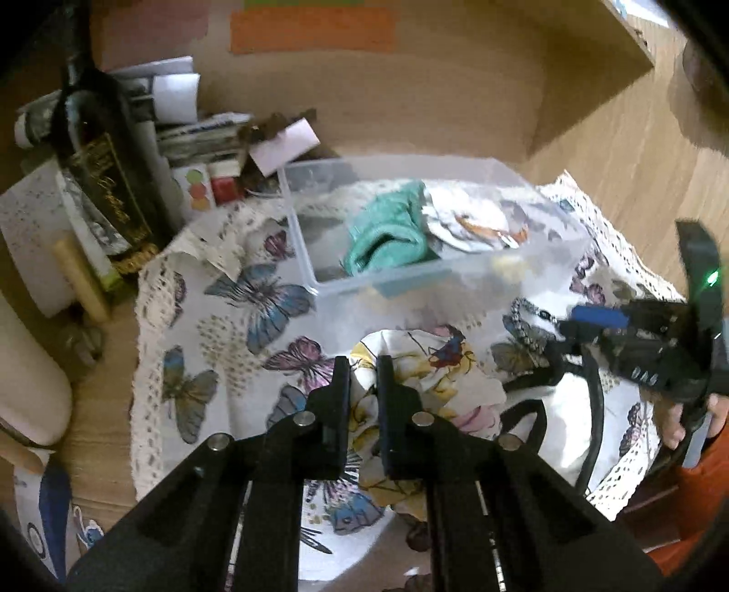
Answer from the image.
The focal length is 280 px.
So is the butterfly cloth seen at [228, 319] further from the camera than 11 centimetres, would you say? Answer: yes
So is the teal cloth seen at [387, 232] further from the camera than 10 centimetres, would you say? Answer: yes
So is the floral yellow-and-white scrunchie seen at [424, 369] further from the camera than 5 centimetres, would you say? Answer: yes
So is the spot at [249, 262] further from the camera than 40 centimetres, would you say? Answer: no
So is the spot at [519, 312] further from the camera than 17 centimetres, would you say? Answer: yes
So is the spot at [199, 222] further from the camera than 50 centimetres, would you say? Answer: no
